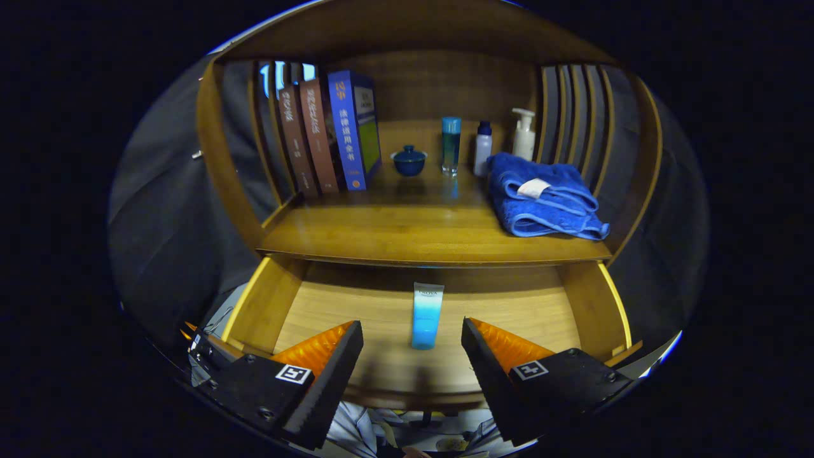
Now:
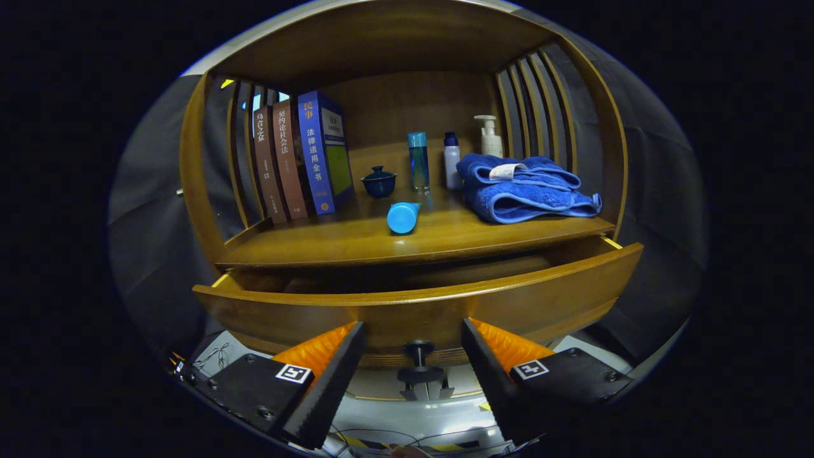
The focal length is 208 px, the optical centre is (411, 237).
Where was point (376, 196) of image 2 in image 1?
[404, 175]
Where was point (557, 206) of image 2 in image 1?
[568, 229]
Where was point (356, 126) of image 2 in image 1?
[387, 99]
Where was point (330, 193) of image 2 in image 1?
[362, 171]
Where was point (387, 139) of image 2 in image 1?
[420, 115]
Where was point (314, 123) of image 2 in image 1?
[347, 105]
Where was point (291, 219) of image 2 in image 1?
[322, 193]
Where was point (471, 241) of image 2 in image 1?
[489, 253]
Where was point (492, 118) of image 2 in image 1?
[530, 114]
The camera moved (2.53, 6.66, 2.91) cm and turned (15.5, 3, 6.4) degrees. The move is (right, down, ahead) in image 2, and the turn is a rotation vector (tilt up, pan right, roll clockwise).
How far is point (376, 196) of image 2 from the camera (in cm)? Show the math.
In image 1: (404, 175)
Lens distortion: too large to triangulate
Depth ≈ 40.2 cm
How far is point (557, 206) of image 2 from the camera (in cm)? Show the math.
In image 1: (568, 229)
Lens distortion: too large to triangulate
Depth ≈ 19.7 cm
